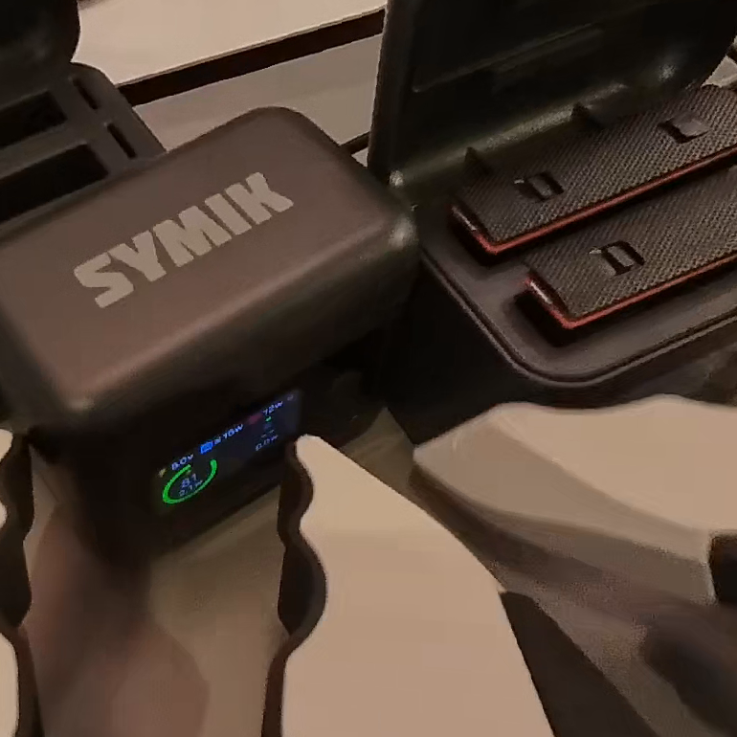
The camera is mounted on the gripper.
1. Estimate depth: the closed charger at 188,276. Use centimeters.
about 12.6 cm
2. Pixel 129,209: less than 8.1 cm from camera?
no
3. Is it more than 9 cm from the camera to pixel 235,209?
yes
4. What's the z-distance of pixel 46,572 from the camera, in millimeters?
about 151 mm
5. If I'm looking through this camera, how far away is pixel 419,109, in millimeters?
about 153 mm
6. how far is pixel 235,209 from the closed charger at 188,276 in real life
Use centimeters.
about 1.7 cm
